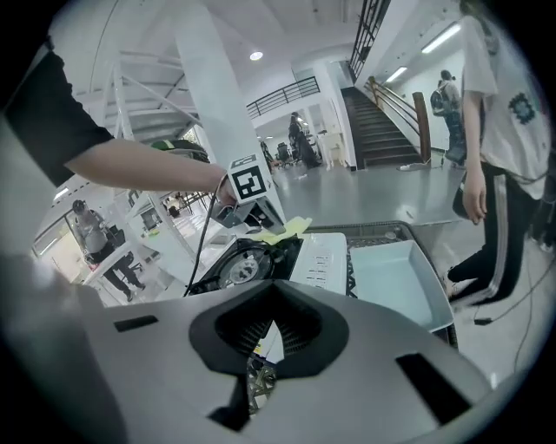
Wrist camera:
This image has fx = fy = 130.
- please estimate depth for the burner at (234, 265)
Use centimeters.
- Around 30.1 cm
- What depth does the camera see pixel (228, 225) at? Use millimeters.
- Around 298 mm
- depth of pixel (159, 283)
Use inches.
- Around 55.3 in
